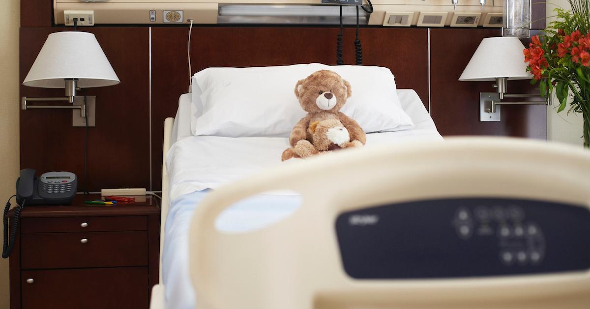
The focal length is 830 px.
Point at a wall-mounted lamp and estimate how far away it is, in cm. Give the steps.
Position in the image: (70, 72)
Endpoints: (51, 108), (90, 34)
Span in the image = sqrt((90 - 51)^2 + (108 - 34)^2) = 84 px
Physical span ≈ 27.5 cm
Depth = focal length * physical span / span in the image = 830 * 27.5 / 84 = 271.7 cm
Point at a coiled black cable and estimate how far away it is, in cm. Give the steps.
Position in the image: (339, 42)
Endpoints: (339, 65), (341, 5)
Span in the image = sqrt((341 - 339)^2 + (65 - 5)^2) = 60 px
Physical span ≈ 21.6 cm
Depth = focal length * physical span / span in the image = 830 * 21.6 / 60 = 298.8 cm
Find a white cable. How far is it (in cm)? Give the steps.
Position in the image: (189, 58)
Endpoints: (189, 92), (190, 19)
Span in the image = sqrt((190 - 189)^2 + (92 - 19)^2) = 73 px
Physical span ≈ 26.4 cm
Depth = focal length * physical span / span in the image = 830 * 26.4 / 73 = 300.2 cm
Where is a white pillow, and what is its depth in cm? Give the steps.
Position in the image: (280, 102)
Endpoints: (192, 102), (398, 98)
Span in the image = sqrt((398 - 192)^2 + (102 - 98)^2) = 206 px
Physical span ≈ 66.7 cm
Depth = focal length * physical span / span in the image = 830 * 66.7 / 206 = 268.7 cm
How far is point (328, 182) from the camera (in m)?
1.37
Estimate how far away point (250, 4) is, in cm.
305.6
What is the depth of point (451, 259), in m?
1.38
